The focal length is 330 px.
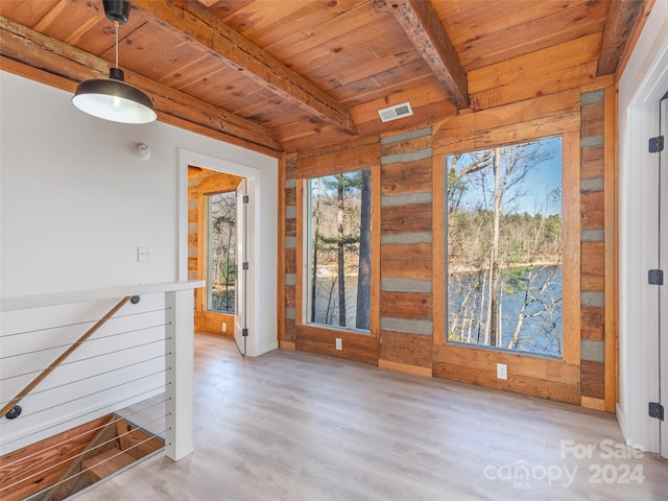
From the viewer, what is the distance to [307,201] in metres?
4.25

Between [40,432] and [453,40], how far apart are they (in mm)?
4162

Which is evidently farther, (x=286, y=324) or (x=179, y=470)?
(x=286, y=324)

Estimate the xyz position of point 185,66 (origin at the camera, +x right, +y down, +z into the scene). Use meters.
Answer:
(-1.25, -1.54, 2.73)

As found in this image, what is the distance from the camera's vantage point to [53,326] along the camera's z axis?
2.33 metres

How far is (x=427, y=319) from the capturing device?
10.8ft

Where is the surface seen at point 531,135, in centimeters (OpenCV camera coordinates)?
(170, -99, 280)

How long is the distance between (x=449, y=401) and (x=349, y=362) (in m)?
1.27

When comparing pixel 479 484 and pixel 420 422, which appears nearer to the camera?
pixel 479 484

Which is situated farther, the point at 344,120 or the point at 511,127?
the point at 344,120

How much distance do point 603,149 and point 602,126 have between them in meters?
0.18

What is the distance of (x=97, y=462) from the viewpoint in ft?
8.25

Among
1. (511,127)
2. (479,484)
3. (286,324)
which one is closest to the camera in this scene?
(479,484)

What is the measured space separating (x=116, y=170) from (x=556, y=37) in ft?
11.9

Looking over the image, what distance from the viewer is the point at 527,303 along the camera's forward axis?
2.90m

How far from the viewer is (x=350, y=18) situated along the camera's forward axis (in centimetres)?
222

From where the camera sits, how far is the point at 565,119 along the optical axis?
8.76 feet

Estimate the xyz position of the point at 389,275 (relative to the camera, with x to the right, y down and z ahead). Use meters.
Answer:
(0.60, 0.26, 3.52)

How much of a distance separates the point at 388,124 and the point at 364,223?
1.12 m

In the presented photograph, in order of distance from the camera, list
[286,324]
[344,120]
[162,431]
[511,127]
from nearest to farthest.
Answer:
[162,431], [511,127], [344,120], [286,324]

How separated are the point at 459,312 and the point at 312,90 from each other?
2571mm

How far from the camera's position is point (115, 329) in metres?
2.69

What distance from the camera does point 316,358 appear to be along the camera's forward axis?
387 cm
